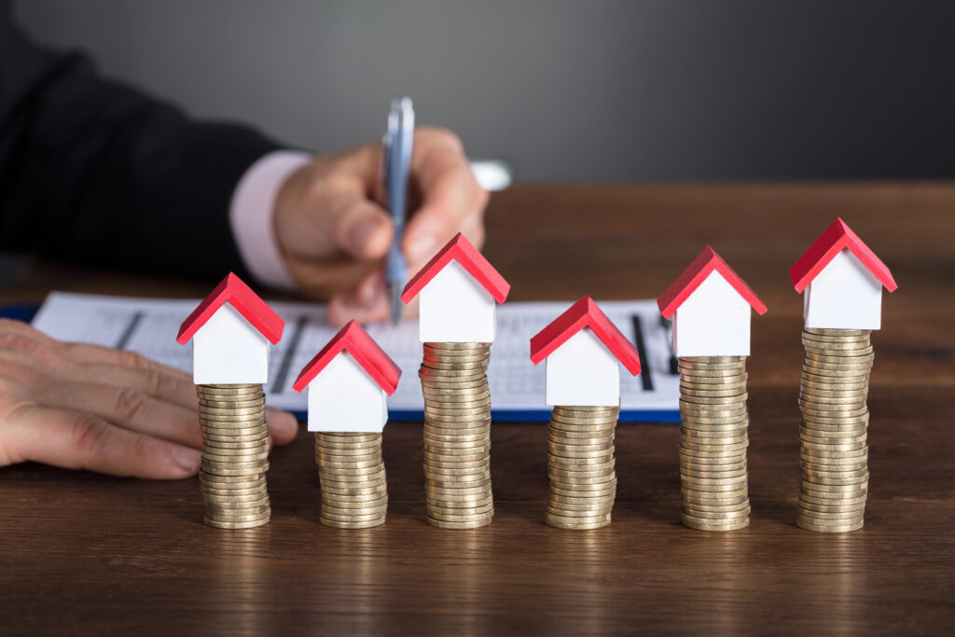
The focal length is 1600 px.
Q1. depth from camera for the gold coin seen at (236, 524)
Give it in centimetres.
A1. 54.0 cm

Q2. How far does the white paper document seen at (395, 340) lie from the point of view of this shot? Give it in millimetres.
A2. 716 mm

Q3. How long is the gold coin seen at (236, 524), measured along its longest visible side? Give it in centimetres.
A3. 2.1 cm

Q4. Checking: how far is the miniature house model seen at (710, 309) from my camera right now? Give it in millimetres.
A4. 523 mm

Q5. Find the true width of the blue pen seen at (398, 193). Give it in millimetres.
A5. 10 mm

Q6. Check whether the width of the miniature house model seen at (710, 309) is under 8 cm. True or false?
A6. true

